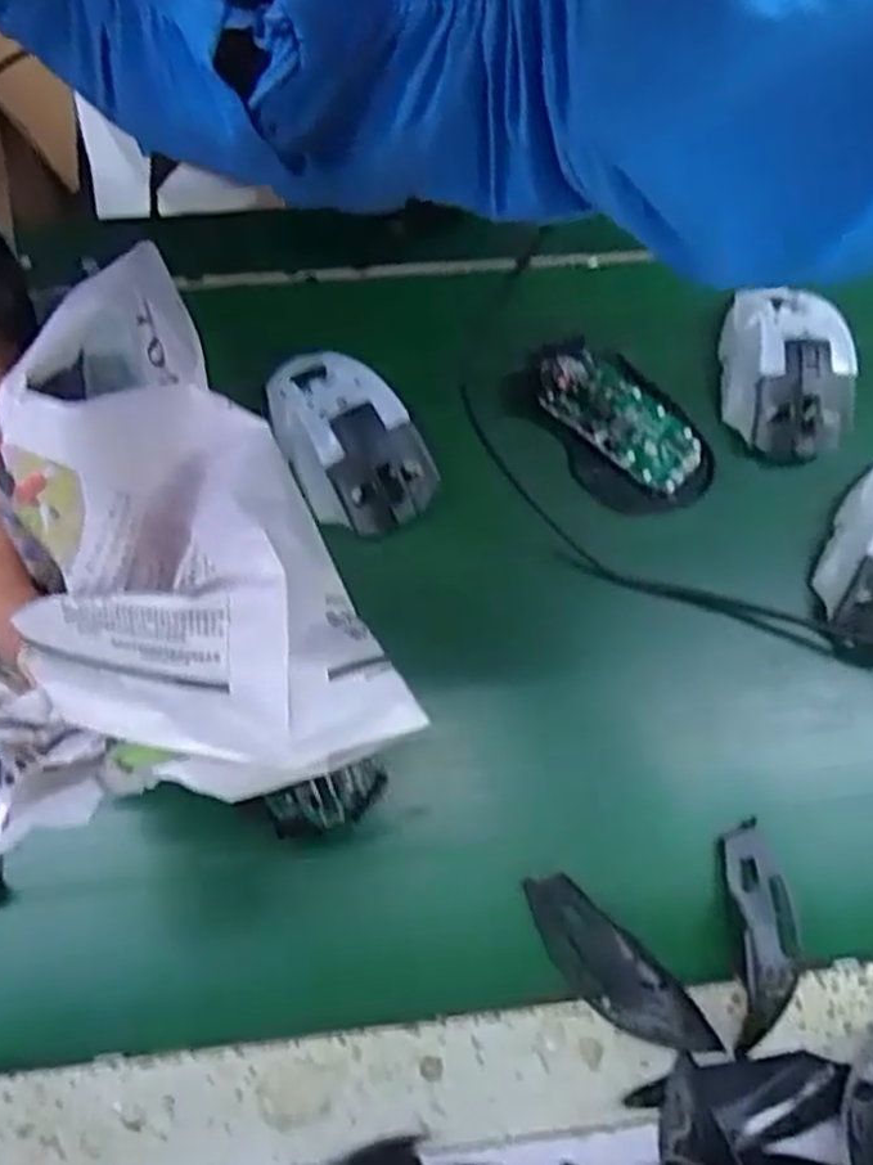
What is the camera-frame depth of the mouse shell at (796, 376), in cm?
51.5
